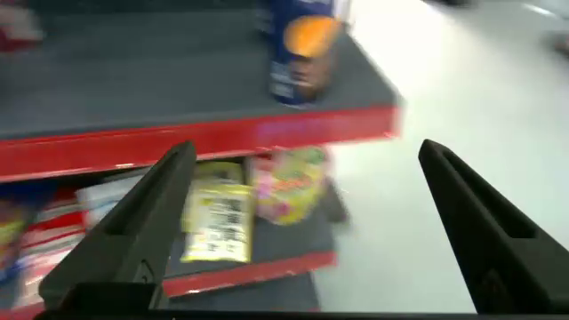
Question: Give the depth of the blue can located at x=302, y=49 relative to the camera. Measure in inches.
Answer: Roughly 10.2 in.

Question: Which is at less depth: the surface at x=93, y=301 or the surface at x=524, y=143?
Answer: The surface at x=93, y=301 is closer to the camera.

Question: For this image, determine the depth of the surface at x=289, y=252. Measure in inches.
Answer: It's roughly 26.0 in from the lens.

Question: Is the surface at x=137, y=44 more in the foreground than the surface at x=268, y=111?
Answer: No

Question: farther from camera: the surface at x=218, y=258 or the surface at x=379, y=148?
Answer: Looks like the surface at x=379, y=148.

